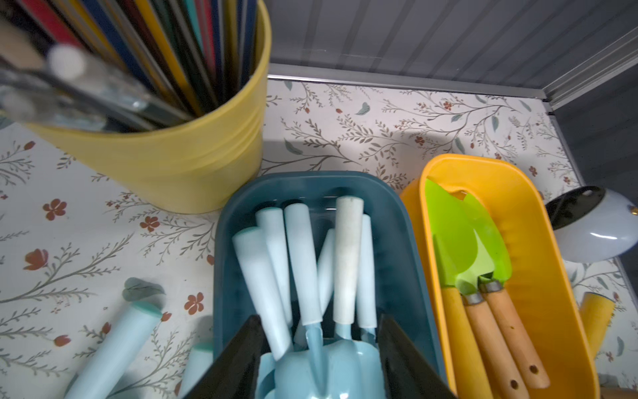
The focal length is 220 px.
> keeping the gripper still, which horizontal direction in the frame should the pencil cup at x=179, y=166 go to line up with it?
Right.
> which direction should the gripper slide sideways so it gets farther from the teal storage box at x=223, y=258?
Right.
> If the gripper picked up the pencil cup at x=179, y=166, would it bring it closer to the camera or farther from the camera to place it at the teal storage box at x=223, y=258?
Farther.
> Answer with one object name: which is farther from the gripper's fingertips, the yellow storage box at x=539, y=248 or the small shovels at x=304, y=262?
The yellow storage box.
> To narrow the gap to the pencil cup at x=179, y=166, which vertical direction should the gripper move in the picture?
Up.
